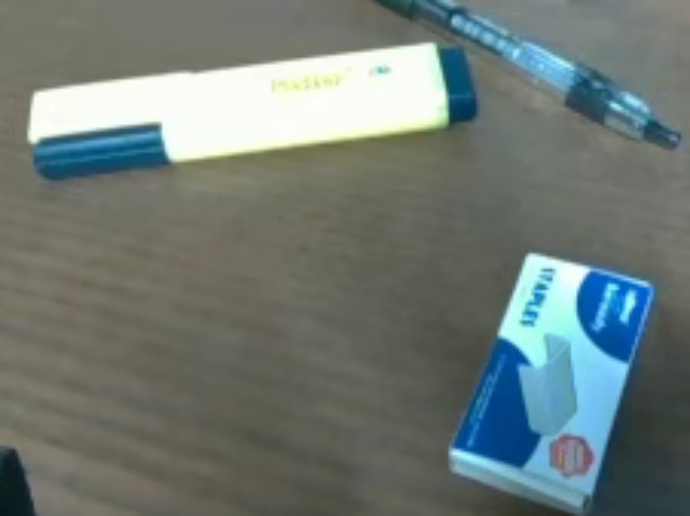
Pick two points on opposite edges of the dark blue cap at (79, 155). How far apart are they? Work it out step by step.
Actual size ≈ 3.3 cm
Opposite edges: (34, 162), (164, 144)
Size in the image = √((164 - 34)² + (162 - 144)²) = 131 px
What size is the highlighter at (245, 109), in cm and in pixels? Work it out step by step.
Actual size ≈ 11.6 cm
Opposite edges: (28, 137), (471, 81)
Size in the image = √((471 - 28)² + (137 - 81)²) = 447 px
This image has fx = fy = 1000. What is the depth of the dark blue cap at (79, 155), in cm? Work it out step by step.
Distance from the camera = focal length × actual size / size in the image = 1000 × 3.3 / 131 = 25.2 cm
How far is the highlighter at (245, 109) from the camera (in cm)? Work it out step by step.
Distance from the camera = focal length × actual size / size in the image = 1000 × 11.6 / 447 = 26.0 cm
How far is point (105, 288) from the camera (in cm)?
24.2
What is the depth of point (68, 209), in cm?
25.7
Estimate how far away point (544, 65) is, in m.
0.285
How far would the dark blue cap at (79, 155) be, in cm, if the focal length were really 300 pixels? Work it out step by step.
Distance from the camera = focal length × actual size / size in the image = 300 × 3.3 / 131 = 7.6 cm
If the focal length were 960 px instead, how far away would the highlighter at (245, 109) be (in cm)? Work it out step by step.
Distance from the camera = focal length × actual size / size in the image = 960 × 11.6 / 447 = 24.9 cm
